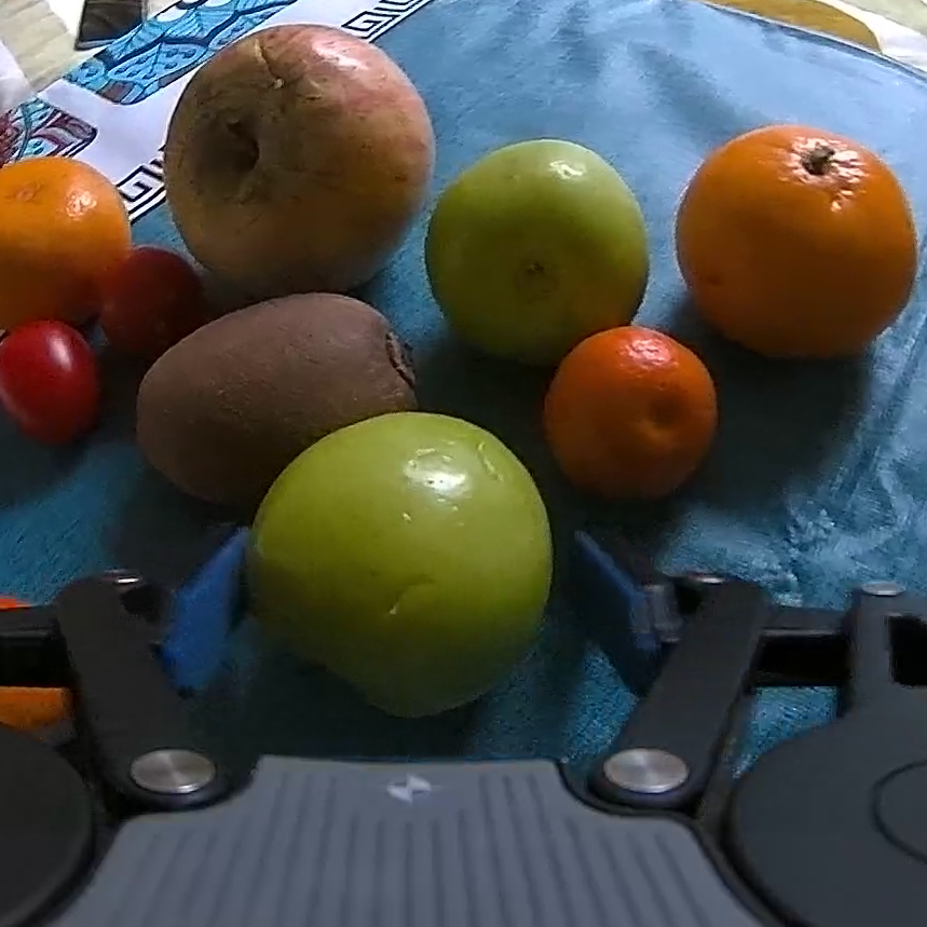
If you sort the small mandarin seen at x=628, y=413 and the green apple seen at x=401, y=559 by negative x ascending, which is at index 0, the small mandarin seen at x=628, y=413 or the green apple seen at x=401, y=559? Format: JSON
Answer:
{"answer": "the small mandarin"}
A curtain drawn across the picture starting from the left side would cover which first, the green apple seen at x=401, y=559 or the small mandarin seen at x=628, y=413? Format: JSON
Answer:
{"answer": "the green apple"}
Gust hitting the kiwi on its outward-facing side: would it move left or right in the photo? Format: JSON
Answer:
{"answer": "right"}
